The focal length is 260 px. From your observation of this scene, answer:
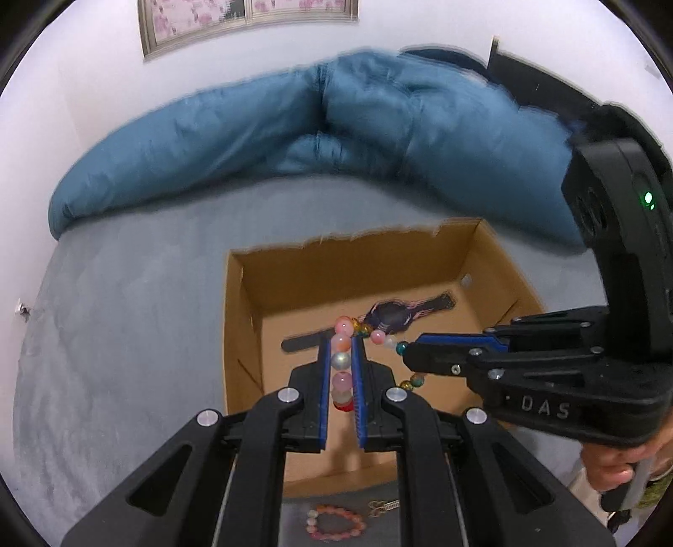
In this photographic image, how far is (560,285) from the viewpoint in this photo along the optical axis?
364 millimetres

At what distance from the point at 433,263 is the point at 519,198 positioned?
0.240m

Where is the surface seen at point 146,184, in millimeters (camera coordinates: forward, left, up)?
(423, 415, 217)

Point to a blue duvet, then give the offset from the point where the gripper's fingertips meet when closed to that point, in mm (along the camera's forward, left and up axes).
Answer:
[295,135], offset (364, 91, 357)

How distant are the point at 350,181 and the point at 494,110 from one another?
0.341 m

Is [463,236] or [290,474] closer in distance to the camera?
[290,474]

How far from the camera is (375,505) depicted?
18.5 centimetres

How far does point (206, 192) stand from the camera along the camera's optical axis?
51.7cm

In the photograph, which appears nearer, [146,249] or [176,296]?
[176,296]

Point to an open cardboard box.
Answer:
(253, 337)

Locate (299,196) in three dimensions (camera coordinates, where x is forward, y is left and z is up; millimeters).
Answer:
(499, 76, 176)

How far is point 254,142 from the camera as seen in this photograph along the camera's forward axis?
455 millimetres

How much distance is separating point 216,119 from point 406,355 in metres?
0.520

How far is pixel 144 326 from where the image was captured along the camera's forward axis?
300 millimetres

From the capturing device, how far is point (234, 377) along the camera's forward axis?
180 mm

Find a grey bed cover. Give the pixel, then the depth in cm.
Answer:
(126, 337), 28.4 cm

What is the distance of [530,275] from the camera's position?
37.8 centimetres

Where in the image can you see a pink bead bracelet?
(337, 524)

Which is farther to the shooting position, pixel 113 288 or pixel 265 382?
pixel 113 288

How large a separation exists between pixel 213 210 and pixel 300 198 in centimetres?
18.1

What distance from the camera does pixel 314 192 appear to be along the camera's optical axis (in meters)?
0.509
